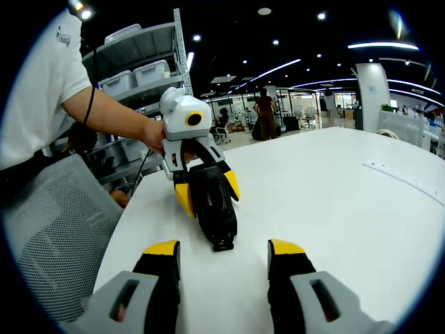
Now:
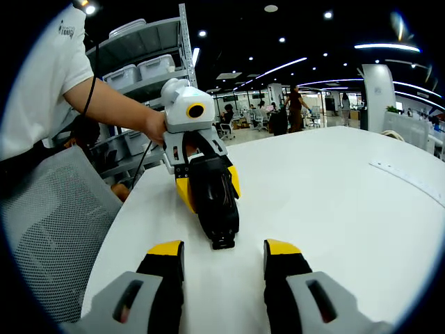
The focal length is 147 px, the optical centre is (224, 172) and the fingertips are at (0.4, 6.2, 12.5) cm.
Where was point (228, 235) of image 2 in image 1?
[227, 238]
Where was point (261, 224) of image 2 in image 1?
[259, 226]
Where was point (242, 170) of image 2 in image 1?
[240, 173]
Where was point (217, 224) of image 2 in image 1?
[217, 228]
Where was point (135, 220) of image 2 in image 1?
[136, 226]
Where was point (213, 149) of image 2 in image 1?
[211, 156]
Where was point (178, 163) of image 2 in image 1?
[177, 170]
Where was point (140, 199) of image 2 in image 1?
[140, 205]
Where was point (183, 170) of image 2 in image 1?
[181, 176]
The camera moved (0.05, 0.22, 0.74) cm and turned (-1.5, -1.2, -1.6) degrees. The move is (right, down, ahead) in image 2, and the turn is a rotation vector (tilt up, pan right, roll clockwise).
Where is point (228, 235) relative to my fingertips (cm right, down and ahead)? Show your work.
Same point in image 1: (227, 238)
Lens distortion: small
With the camera's turn undone = (227, 238) rotated by (1.5, 1.2, 1.6) degrees = (228, 234)
Disparity in y = 234 - 235 = -1 px, too small to triangulate
Depth ≈ 14.8 cm
Right of the camera ≈ 0.4 cm
Down from the camera ≈ 6.8 cm
From the fingertips = (right, down, depth) - fingertips = (0.4, 6.8, 14.8) - (0.4, 6.2, 12.5) = (0.0, 0.6, 2.3) cm
Between the fingers? no
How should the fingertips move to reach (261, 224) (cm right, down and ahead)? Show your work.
Same point in image 1: (259, 226)
Lens distortion: small
With the camera's turn undone = (259, 226) rotated by (1.5, 1.2, 1.6) degrees = (260, 223)
Disparity in x = 260 - 261 = -1 px, too small to triangulate
Depth ≈ 16.8 cm
Right of the camera ≈ 4.6 cm
Down from the camera ≈ 6.4 cm
From the fingertips = (right, down, depth) - fingertips = (4.6, 6.4, 16.8) - (0.4, 6.2, 12.5) = (4.2, 0.2, 4.3) cm
Between the fingers? no
